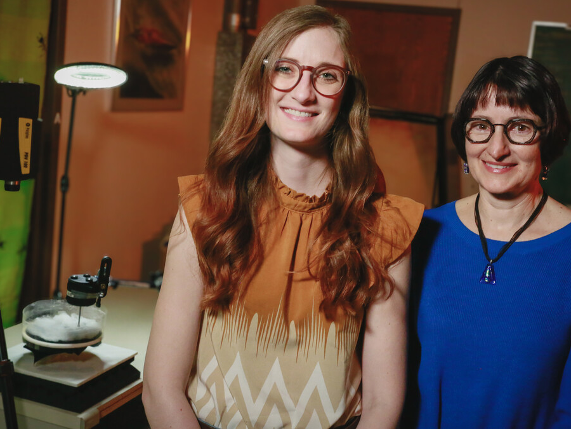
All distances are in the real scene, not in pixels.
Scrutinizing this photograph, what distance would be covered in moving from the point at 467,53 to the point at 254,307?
3.86 meters

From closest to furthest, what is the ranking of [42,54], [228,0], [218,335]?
[218,335], [42,54], [228,0]

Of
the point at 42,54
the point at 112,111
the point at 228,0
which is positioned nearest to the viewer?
the point at 42,54

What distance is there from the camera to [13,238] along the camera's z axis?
7.11 ft

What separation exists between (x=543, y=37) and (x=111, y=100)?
325 centimetres

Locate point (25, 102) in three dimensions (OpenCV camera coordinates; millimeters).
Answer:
(-583, -251, 1373)

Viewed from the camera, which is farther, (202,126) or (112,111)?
(202,126)

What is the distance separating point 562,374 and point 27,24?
1.91 m

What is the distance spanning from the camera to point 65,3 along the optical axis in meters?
2.27

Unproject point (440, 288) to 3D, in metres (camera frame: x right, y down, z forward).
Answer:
(0.36, 0.17, 1.43)

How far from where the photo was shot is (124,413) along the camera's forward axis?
1624 millimetres

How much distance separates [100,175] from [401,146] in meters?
1.60

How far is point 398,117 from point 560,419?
226 centimetres

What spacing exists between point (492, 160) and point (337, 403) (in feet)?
2.12

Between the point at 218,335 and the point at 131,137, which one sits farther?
the point at 131,137

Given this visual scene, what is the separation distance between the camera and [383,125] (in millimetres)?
3370

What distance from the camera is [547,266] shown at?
1.35 m

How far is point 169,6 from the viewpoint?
3.62 meters

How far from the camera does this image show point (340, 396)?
4.37 feet

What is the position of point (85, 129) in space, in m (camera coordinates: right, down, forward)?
(-0.90, -0.38, 2.78)

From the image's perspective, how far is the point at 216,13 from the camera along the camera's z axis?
440 centimetres

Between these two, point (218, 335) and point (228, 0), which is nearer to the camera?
point (218, 335)

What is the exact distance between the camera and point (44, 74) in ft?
7.11
